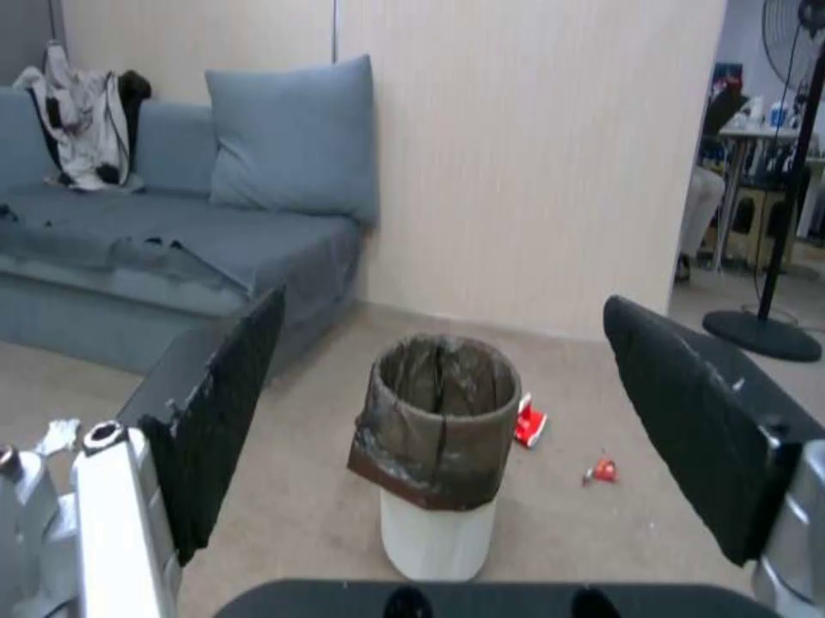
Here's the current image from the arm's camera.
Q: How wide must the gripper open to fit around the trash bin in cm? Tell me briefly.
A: 24 centimeters, roughly.
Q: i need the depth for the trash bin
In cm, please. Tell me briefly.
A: 59 centimeters from the camera.
